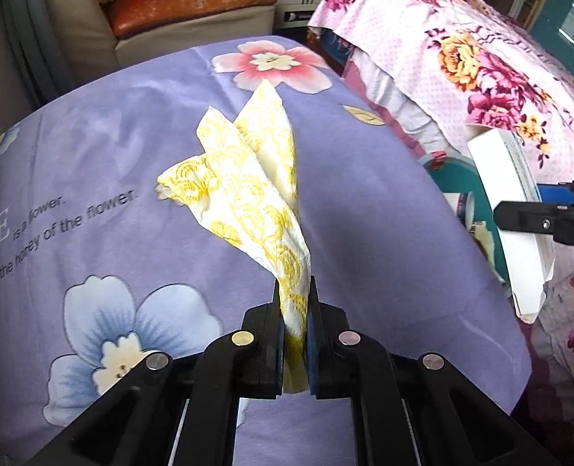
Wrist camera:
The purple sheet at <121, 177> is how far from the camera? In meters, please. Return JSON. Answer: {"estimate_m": 0.215}
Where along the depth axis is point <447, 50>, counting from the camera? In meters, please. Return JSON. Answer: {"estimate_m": 0.376}
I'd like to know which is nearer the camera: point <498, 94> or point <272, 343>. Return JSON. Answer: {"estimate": "point <272, 343>"}
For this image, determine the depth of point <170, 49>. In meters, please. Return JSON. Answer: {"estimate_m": 0.762}
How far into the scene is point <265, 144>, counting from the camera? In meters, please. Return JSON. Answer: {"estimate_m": 0.113}
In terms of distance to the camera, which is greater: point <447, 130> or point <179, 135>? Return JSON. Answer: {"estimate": "point <447, 130>"}
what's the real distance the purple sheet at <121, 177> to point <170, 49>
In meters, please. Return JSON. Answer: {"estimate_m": 0.864}
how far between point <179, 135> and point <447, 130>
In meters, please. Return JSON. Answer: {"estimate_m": 0.505}
